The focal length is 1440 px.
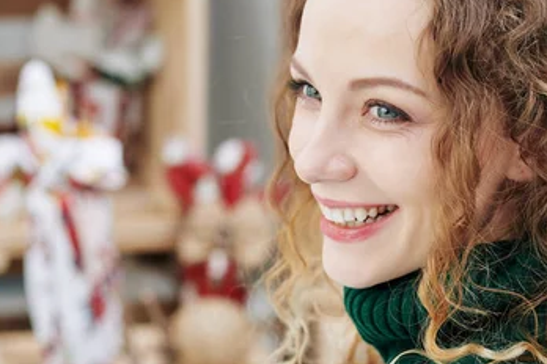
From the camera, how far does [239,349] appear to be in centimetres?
198

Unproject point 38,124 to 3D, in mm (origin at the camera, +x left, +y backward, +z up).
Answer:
(320, -1961, 78)

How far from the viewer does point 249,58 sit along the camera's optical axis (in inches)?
105

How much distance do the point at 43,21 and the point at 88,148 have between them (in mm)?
500

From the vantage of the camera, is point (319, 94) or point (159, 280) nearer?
point (319, 94)

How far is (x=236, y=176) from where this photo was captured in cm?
210

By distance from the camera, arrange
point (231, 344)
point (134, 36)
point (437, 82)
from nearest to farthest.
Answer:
point (437, 82), point (231, 344), point (134, 36)

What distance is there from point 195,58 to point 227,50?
45cm

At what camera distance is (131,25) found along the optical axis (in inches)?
93.1

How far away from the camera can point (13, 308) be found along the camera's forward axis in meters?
2.43

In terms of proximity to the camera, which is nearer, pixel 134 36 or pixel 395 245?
pixel 395 245

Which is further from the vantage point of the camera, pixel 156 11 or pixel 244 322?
pixel 156 11

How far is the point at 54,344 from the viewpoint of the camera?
199 centimetres

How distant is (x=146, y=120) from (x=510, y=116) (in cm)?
164

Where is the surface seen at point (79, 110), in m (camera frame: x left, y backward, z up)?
(0.32, -2.36, 0.12)

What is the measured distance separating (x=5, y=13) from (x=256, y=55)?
1.53 feet

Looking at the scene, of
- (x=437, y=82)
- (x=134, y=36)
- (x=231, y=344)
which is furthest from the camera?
(x=134, y=36)

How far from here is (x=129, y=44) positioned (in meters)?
2.36

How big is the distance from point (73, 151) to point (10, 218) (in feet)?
0.96

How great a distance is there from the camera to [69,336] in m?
1.97

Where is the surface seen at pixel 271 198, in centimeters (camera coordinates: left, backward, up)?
(0, -105, -1)

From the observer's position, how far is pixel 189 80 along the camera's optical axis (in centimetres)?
222
